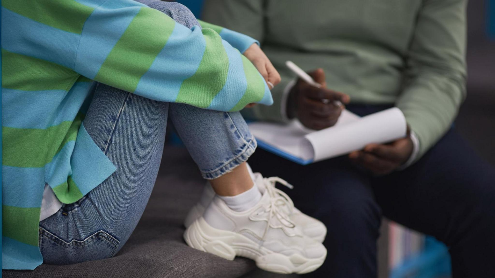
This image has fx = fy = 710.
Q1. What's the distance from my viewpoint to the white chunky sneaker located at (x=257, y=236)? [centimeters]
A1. In this image, the depth of the white chunky sneaker located at (x=257, y=236) is roughly 130.1 centimeters.

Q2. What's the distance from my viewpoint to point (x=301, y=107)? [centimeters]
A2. In this image, the depth of point (x=301, y=107) is roughly 155.9 centimeters.

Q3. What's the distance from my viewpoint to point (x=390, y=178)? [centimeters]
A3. In this image, the depth of point (x=390, y=178) is roughly 162.7 centimeters.

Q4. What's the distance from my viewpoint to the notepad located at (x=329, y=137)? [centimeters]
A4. In this image, the depth of the notepad located at (x=329, y=137) is roughly 143.0 centimeters.

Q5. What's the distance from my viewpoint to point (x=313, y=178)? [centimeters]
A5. In this image, the depth of point (x=313, y=178) is roughly 152.4 centimeters.

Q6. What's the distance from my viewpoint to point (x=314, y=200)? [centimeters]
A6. In this image, the depth of point (x=314, y=200) is roughly 148.0 centimeters.

